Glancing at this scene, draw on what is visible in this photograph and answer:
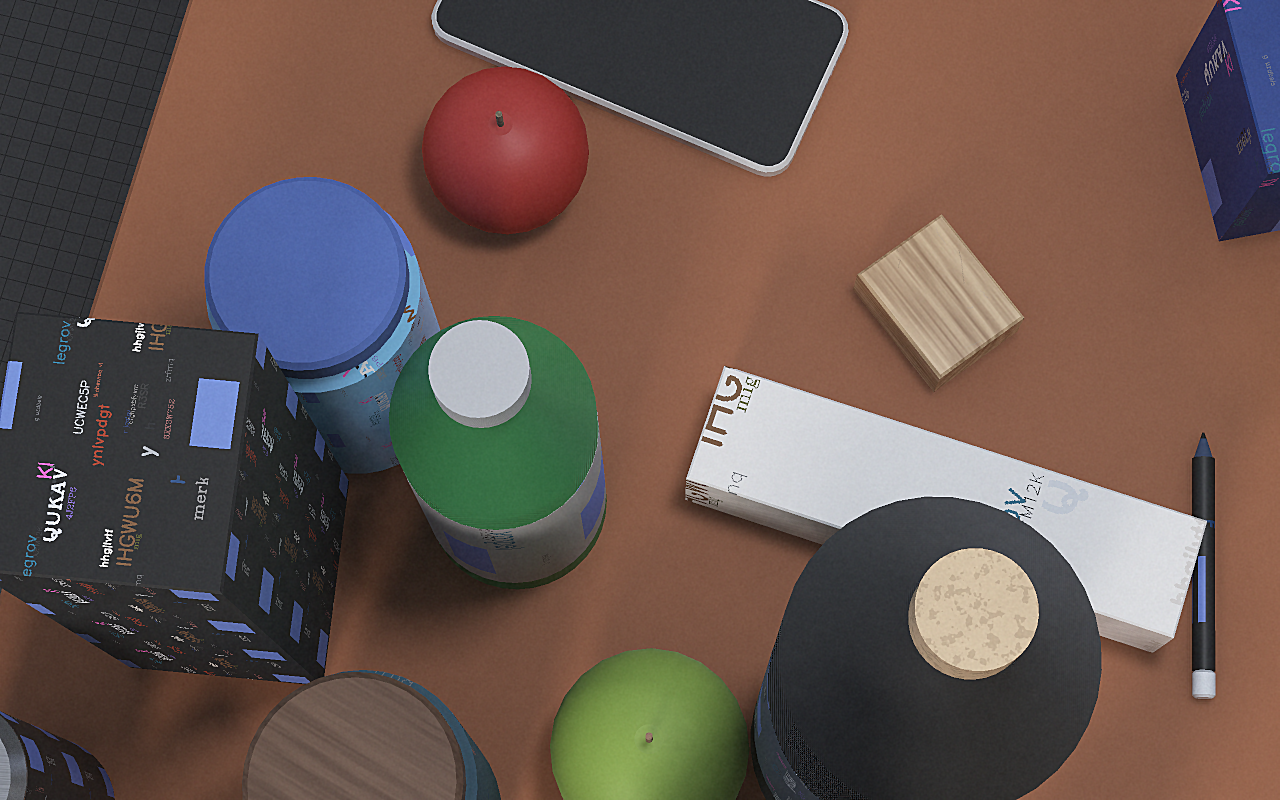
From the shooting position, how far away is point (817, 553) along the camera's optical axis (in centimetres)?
66.5

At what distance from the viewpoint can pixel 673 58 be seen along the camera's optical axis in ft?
3.089

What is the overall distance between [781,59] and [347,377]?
0.252 meters

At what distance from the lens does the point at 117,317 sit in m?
0.927

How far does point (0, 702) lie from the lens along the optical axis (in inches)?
35.11

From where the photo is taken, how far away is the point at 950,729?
2.028 ft

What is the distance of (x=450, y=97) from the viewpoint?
89.5 centimetres

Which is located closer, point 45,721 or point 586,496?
point 586,496

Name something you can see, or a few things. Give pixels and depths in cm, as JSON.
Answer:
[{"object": "jar", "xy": [325, 304], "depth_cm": 77.0}, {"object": "bottle", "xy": [927, 661], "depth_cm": 59.6}]

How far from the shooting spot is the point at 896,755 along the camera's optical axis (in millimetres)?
633

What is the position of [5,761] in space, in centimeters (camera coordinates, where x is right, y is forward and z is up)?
(-19.8, 75.3, -11.3)

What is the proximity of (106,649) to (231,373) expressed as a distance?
0.184 m

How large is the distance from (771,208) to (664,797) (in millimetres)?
242

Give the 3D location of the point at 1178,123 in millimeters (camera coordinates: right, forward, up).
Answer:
(210, 942, 108)

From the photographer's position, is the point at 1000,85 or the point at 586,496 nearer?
the point at 586,496

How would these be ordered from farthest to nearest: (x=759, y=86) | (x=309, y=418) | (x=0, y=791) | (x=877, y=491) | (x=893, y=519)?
(x=759, y=86)
(x=877, y=491)
(x=309, y=418)
(x=0, y=791)
(x=893, y=519)

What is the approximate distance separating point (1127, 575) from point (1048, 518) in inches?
1.35

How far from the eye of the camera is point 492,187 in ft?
2.904
